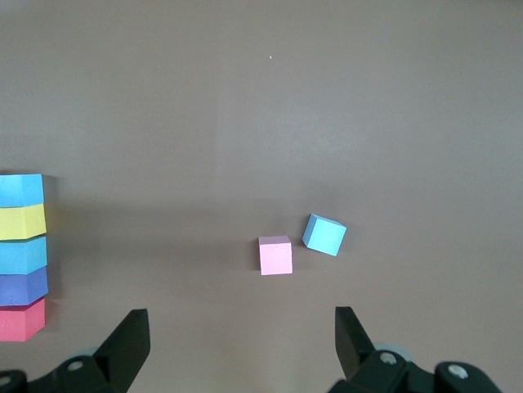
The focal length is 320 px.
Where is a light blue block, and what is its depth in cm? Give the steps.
Location: (20, 190)
Edges: (22, 174), (22, 206)
Size in the image = 206 - 174 = 32 px
Real size ≈ 5.9 cm
Distance from the camera = focal length * real size / size in the image = 320 * 5.9 / 32 = 59.0 cm
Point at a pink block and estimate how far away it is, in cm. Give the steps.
Location: (274, 247)
Edges: (259, 256), (291, 254)
Size in the image = sqrt((291 - 259)^2 + (256 - 254)^2) = 32 px
Real size ≈ 6.1 cm
Distance from the camera = focal length * real size / size in the image = 320 * 6.1 / 32 = 61.0 cm
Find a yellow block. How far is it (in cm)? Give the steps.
Location: (20, 223)
Edges: (20, 207), (23, 238)
Size in the image = sqrt((23 - 20)^2 + (238 - 207)^2) = 31 px
Real size ≈ 5.8 cm
Distance from the camera = focal length * real size / size in the image = 320 * 5.8 / 31 = 59.9 cm
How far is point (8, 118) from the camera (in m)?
0.62
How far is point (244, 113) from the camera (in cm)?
62.9
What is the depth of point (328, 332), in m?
0.69
